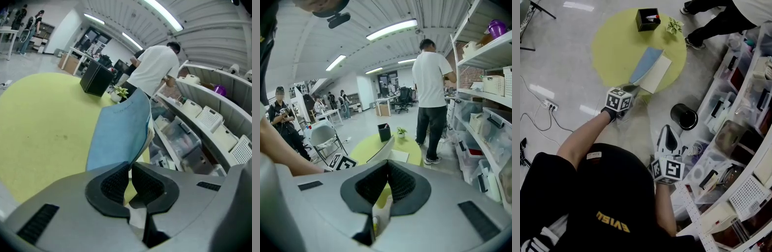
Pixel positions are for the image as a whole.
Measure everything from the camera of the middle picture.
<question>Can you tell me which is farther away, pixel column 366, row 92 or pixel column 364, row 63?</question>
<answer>Pixel column 366, row 92.</answer>
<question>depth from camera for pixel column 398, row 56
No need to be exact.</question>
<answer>10 ft.</answer>
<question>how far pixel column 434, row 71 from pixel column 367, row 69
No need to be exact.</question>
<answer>16 ft.</answer>
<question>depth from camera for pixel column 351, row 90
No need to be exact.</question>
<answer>14 ft.</answer>
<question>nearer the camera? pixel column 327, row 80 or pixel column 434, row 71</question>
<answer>Pixel column 434, row 71.</answer>
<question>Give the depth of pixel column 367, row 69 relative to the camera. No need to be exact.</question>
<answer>13 ft.</answer>
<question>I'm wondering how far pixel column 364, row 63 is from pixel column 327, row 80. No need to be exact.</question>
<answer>9 ft.</answer>
